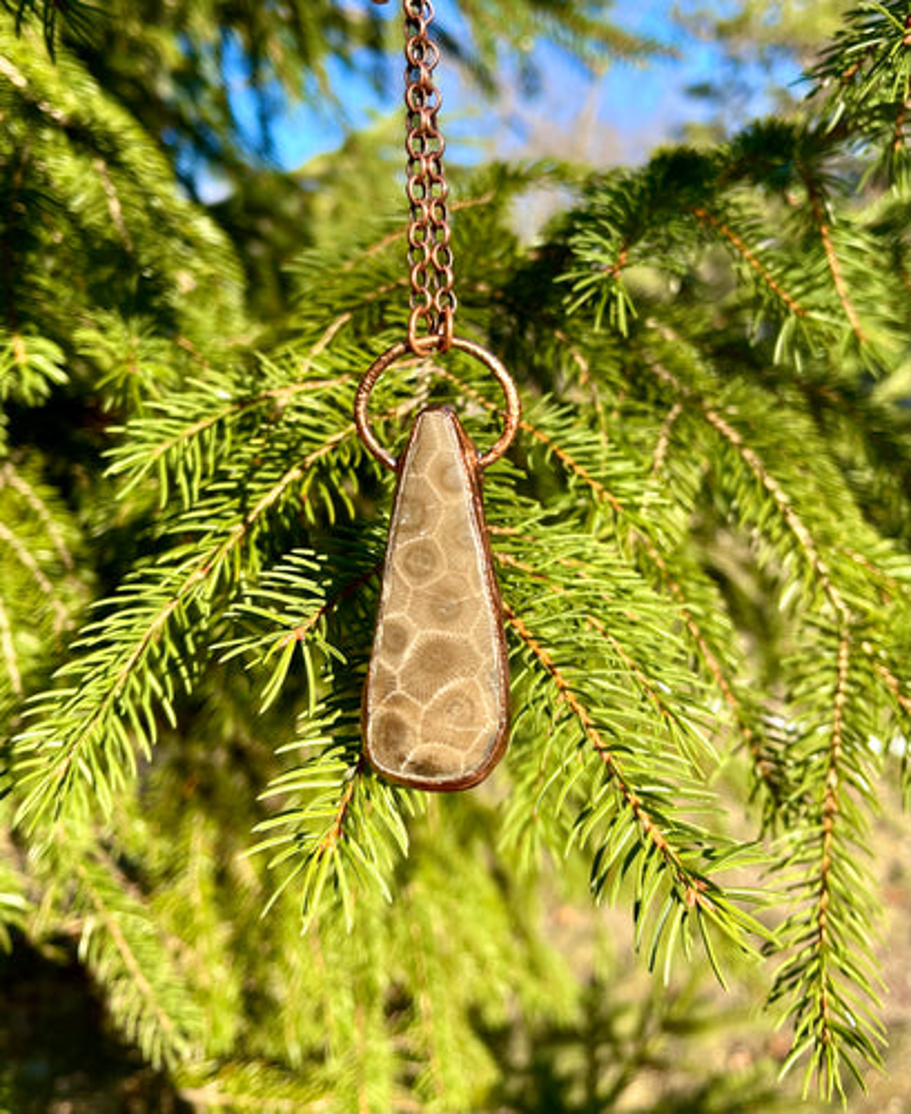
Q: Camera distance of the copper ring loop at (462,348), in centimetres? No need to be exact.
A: 13 centimetres
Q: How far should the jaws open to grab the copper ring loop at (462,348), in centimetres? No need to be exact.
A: 2 centimetres
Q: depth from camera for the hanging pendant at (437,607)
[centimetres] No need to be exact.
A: 12 centimetres
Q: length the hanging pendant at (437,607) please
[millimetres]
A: 52 millimetres
